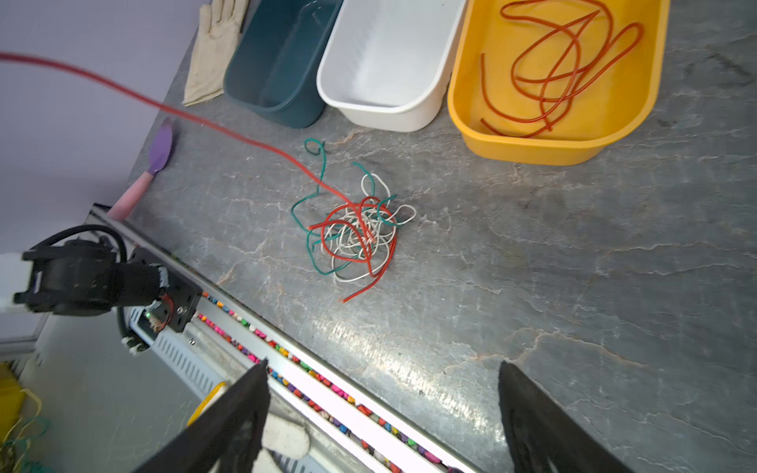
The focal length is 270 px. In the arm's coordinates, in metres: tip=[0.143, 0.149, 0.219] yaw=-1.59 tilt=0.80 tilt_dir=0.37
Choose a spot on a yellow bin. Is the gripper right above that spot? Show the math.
Yellow bin: pixel (611, 109)
Where the gripper would land: (449, 327)
Error right in the image ≈ 0.171 m
Error up in the image ≈ 0.197 m
Image right, in the arm's axes = (cos(yaw), sin(yaw)) = (cos(-1.59), sin(-1.59)) = (-0.019, -1.000)
Image up, in the arm's axes = (-sin(yaw), cos(yaw)) = (1.000, -0.019)
Move = error right × image right + error up × image up = 0.171 × (-0.019, -1.000) + 0.197 × (1.000, -0.019) = (0.194, -0.175) m
Target = tip + move = (0.143, 0.149) + (0.194, -0.175) = (0.337, -0.026) m
Distance to move = √(0.194² + (-0.175)²) = 0.261 m
Lined up (within 0.02 m)? 0.261 ≥ 0.02, so no
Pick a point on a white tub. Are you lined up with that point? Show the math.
White tub: pixel (387, 61)
Where the gripper would land: (449, 327)
Error right in the image ≈ -0.066 m
Error up in the image ≈ 0.340 m
Image right, in the arm's axes = (cos(yaw), sin(yaw)) = (cos(-1.59), sin(-1.59)) = (-0.019, -1.000)
Image up, in the arm's axes = (-sin(yaw), cos(yaw)) = (1.000, -0.019)
Move = error right × image right + error up × image up = -0.066 × (-0.019, -1.000) + 0.340 × (1.000, -0.019) = (0.341, 0.060) m
Target = tip + move = (0.143, 0.149) + (0.341, 0.060) = (0.484, 0.209) m
Distance to move = √(0.341² + 0.060²) = 0.346 m
Lined up (within 0.02 m)? 0.346 ≥ 0.02, so no
